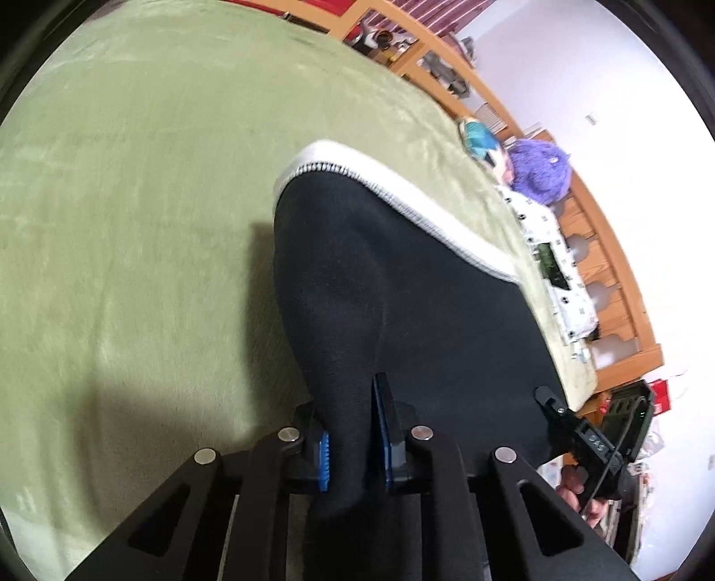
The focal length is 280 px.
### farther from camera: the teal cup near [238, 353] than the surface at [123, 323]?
This photo doesn't show any teal cup.

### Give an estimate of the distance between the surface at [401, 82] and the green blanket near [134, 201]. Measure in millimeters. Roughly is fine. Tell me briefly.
It comes to 1011 mm.

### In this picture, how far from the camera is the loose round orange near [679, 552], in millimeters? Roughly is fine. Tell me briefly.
I can't spot any loose round orange.

